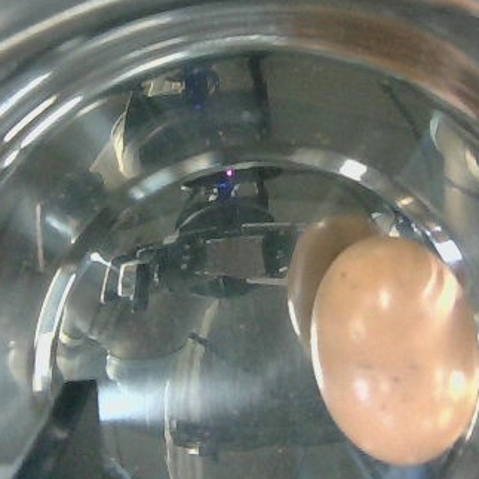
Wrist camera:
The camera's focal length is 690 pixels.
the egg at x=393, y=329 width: 0.042 m.
